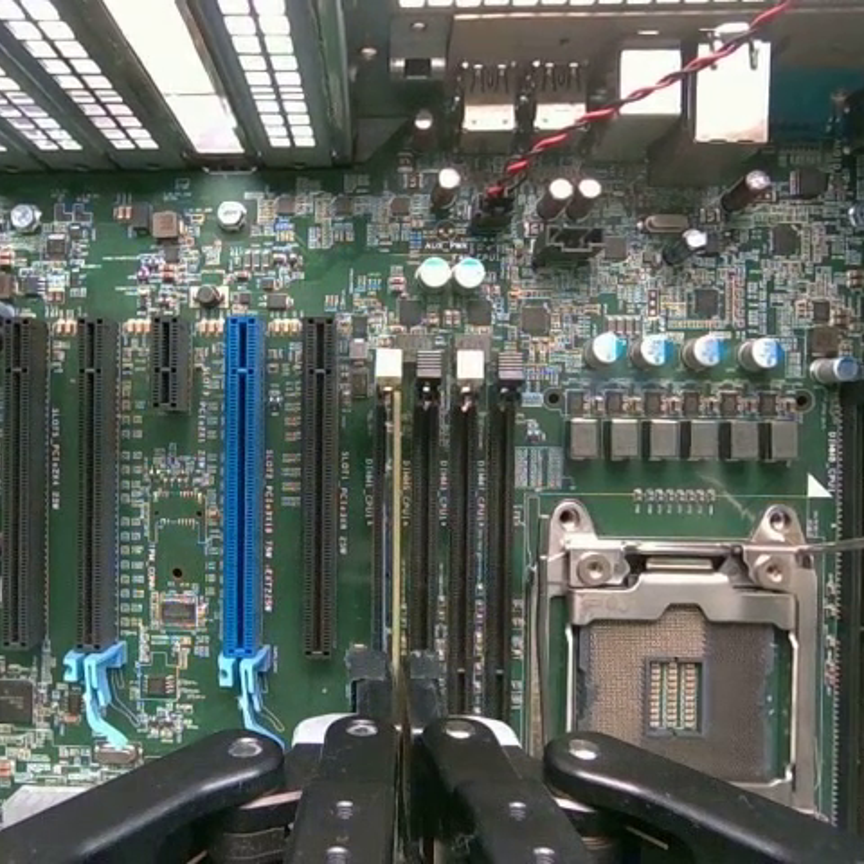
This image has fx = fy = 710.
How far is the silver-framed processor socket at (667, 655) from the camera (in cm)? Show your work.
True span ≈ 7.6 cm
Endpoints: (536, 653), (818, 658)
Apparent span = sqrt((818 - 536)^2 + (658 - 653)^2) = 282 px
Depth = focal length * true span / apparent span = 710 * 7.6 / 282 = 19.1 cm
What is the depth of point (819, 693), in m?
0.189
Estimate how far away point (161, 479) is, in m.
0.198
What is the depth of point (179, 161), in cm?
19.3
